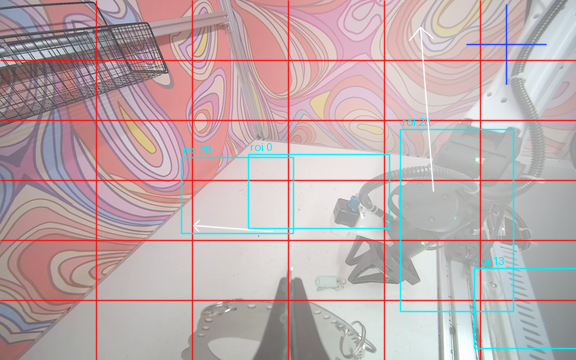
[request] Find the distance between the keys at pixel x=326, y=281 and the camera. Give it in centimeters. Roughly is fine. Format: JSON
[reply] {"estimate_cm": 41}
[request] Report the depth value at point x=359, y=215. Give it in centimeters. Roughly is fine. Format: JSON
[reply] {"estimate_cm": 29}
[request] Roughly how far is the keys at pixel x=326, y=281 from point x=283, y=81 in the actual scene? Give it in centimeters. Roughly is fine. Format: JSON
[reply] {"estimate_cm": 69}
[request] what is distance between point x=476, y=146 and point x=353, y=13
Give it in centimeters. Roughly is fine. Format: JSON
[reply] {"estimate_cm": 52}
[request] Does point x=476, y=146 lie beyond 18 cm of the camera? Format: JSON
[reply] {"estimate": true}
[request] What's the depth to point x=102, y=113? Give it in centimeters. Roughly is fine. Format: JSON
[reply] {"estimate_cm": 50}
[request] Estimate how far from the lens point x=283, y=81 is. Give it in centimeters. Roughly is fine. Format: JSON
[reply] {"estimate_cm": 80}
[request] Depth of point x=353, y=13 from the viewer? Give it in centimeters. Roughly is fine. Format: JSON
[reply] {"estimate_cm": 58}
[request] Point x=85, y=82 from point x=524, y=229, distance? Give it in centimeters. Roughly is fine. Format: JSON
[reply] {"estimate_cm": 101}
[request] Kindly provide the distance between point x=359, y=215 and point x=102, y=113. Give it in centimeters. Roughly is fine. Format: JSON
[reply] {"estimate_cm": 64}
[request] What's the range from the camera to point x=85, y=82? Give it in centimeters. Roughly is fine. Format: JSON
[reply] {"estimate_cm": 47}
